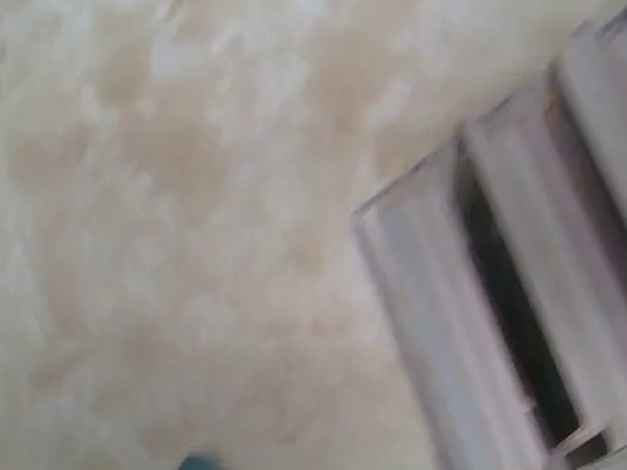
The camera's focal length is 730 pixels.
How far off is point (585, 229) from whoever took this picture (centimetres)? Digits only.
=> 16.8
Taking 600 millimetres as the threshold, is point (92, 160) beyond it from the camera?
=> No
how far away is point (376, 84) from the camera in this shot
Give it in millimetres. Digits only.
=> 296
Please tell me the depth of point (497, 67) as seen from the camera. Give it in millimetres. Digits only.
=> 266
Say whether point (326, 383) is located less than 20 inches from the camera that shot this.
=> Yes
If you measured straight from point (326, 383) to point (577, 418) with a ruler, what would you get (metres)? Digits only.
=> 0.130
